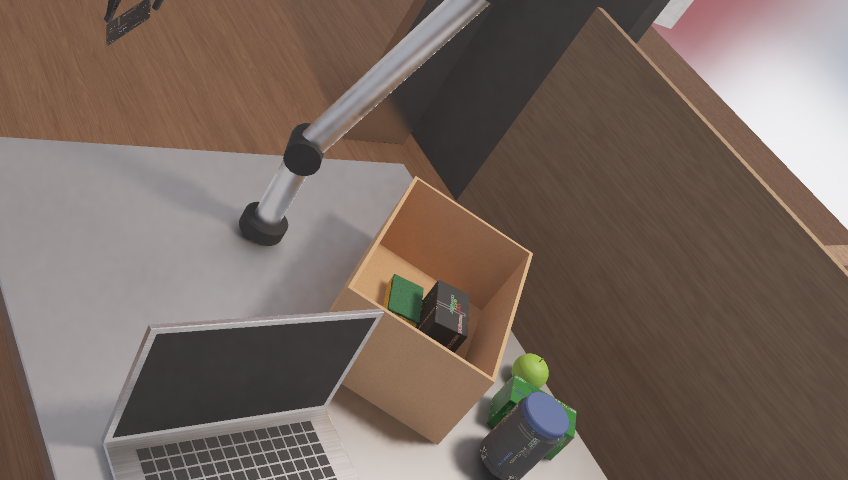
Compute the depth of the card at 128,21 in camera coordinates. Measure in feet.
approximately 4.3 feet
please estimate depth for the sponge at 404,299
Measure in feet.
approximately 5.1 feet
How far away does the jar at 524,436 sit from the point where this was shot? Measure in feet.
approximately 4.4 feet
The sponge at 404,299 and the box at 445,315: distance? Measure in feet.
approximately 0.3 feet
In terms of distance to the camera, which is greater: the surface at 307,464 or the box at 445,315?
the box at 445,315
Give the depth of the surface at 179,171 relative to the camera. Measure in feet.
approximately 5.0 feet
